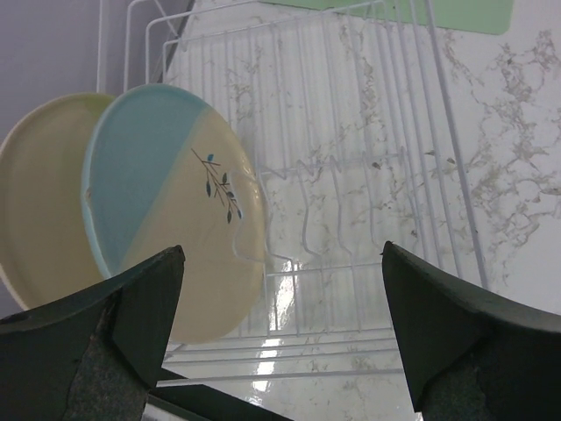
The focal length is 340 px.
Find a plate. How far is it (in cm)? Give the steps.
Location: (168, 180)
Edge pixels: (135, 89), (212, 338)
Apparent span = √((212 − 135)² + (338 − 89)²) = 261 px
Real span ≈ 19.2 cm
Distance = focal length × real span ÷ apparent span = 340 × 19.2 ÷ 261 = 25.0 cm
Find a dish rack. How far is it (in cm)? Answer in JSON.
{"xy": [331, 96], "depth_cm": 40.5}
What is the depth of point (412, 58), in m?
0.400
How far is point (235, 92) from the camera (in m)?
0.425
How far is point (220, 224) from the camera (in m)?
0.313
